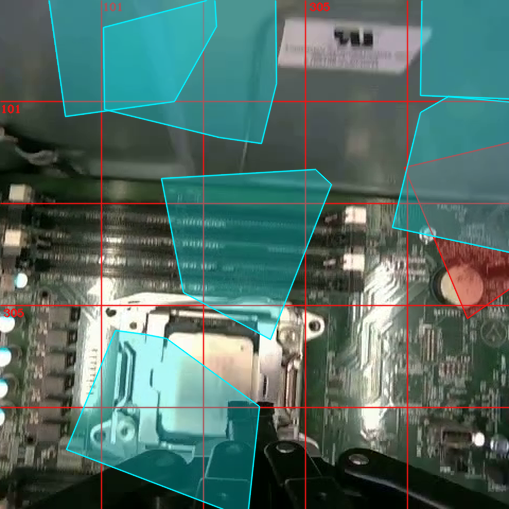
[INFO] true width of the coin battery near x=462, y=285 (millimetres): 23
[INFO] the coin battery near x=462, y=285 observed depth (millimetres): 191
